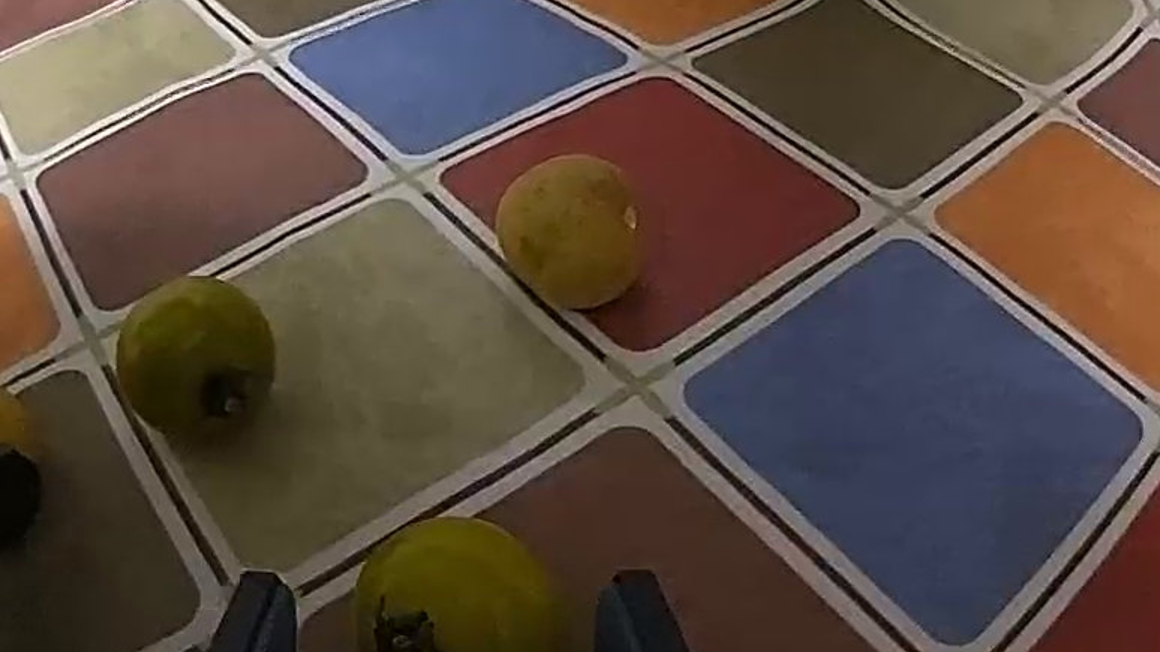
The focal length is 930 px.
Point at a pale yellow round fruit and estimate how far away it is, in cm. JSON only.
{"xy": [570, 230], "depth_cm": 15.8}
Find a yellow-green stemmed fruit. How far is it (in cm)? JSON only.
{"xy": [459, 624], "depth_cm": 10.9}
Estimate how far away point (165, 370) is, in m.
0.148
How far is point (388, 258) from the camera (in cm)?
18.7
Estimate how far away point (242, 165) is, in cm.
21.3
